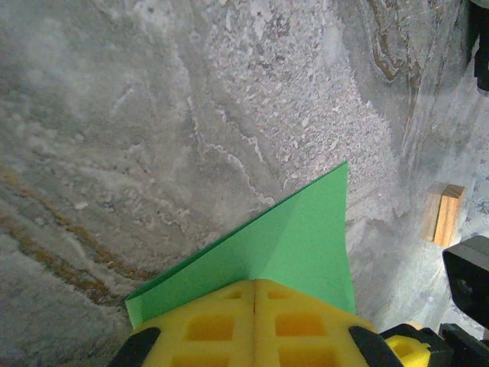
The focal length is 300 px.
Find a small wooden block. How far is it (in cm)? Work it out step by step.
Position in the image: (443, 214)
Edges: (442, 245), (454, 185)
Size in the image = √((454 - 442)² + (245 - 185)²) = 61 px
True size ≈ 6.5 cm
Depth = focal length · true size / size in the image = 300 · 6.5 / 61 = 32.0 cm
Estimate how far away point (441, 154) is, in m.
0.253
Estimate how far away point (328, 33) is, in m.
0.095
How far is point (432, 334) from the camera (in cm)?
18.5
